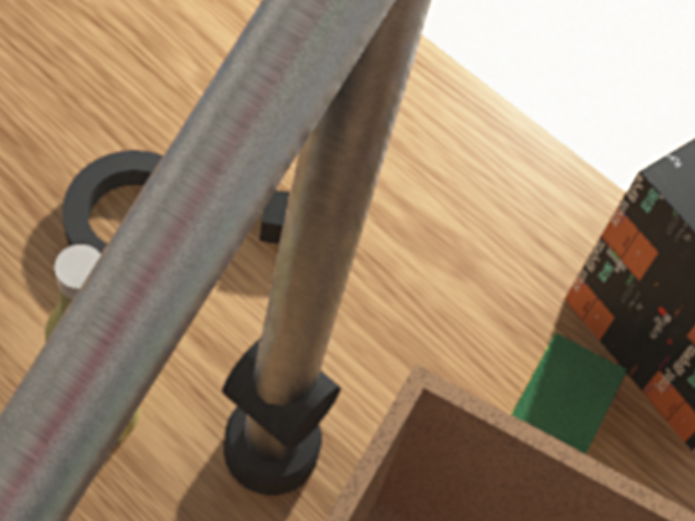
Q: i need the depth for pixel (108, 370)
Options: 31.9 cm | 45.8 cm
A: 45.8 cm
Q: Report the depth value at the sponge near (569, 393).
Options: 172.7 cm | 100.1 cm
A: 100.1 cm
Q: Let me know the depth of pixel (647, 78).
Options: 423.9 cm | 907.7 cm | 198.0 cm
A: 198.0 cm
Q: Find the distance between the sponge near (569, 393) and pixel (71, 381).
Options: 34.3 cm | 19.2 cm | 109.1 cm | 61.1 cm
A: 61.1 cm
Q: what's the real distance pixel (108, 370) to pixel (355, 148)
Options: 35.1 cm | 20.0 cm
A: 20.0 cm
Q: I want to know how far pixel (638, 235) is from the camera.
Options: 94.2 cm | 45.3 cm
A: 94.2 cm
